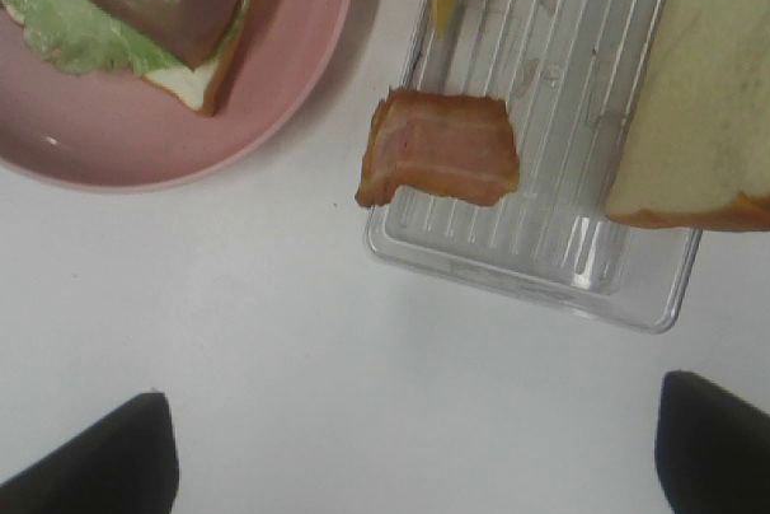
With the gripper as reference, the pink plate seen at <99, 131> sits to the left.
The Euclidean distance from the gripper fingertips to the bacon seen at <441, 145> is 19 centimetres.
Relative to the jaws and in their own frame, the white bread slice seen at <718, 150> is 11 centimetres right, 3 centimetres up and 12 centimetres forward.
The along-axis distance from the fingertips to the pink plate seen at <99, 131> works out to 20 centimetres.
